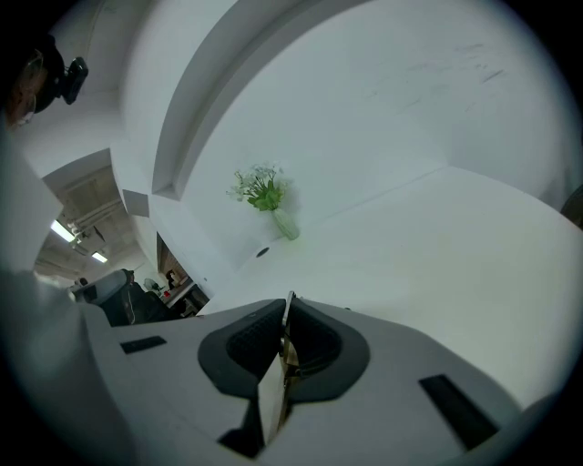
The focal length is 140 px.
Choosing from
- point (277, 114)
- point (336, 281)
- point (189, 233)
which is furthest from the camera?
point (189, 233)

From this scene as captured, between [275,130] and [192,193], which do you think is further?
[192,193]

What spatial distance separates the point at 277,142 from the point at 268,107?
0.427 feet

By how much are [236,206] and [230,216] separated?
0.09 m

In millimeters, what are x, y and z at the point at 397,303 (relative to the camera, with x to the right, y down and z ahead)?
(141, 97, 145)

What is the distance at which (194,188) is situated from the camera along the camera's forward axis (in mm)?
744

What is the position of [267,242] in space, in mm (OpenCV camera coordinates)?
(-119, 55, 669)

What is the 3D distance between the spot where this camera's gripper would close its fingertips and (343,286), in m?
0.16

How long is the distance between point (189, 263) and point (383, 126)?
1.28m

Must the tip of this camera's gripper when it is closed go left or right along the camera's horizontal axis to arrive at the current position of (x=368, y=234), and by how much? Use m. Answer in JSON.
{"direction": "right", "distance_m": 0.183}

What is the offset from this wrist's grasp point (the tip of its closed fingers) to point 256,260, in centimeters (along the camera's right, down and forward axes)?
(-13.6, 6.7, 43.8)

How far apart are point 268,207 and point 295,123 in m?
0.29

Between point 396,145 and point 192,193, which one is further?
point 192,193

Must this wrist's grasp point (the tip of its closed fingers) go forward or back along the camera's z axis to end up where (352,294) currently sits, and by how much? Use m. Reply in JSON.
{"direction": "forward", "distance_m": 0.097}

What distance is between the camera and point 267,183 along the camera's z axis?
405 mm

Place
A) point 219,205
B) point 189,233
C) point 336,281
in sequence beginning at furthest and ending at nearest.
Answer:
point 189,233, point 219,205, point 336,281

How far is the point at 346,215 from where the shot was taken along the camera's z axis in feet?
1.35

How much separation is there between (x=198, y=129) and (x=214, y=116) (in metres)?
0.14

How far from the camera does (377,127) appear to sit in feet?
0.95

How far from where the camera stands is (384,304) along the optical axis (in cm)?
15.6

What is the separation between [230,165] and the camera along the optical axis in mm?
547

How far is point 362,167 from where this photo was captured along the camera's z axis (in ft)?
1.18

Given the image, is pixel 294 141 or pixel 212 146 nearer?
pixel 294 141

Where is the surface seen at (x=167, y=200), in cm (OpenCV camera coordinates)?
(-95.1, -23.6, 83.0)

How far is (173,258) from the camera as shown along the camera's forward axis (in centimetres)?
200.1

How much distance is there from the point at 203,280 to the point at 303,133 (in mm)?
1099

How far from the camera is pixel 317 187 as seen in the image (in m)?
0.45
